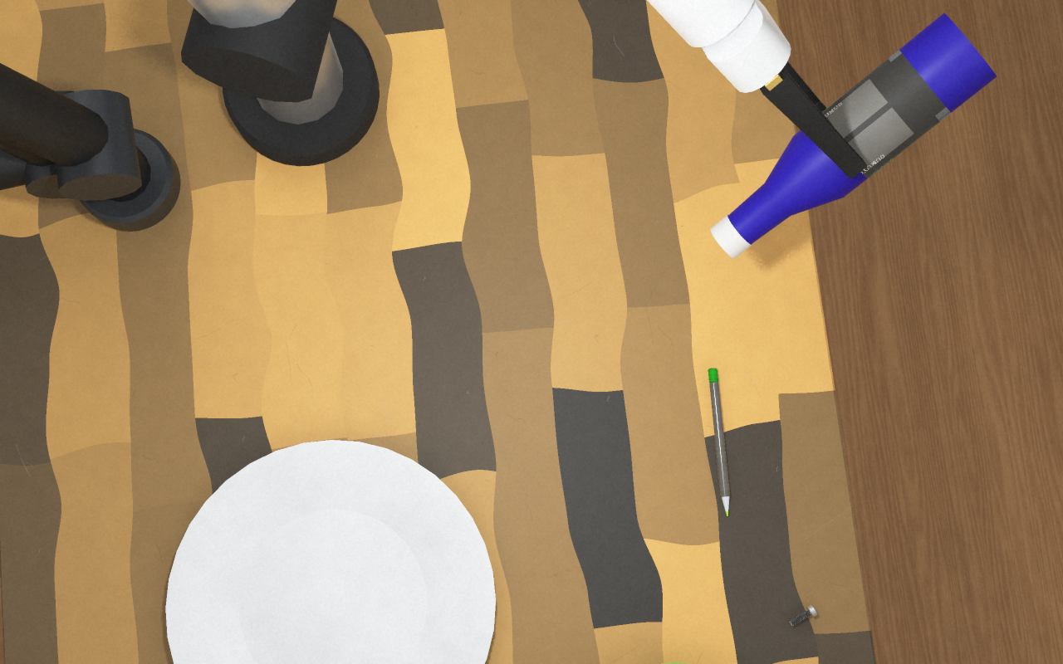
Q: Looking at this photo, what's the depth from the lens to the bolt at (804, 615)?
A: approx. 1.145 m
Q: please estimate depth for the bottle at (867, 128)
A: approx. 1.029 m
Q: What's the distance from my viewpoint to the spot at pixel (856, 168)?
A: approx. 1.032 m
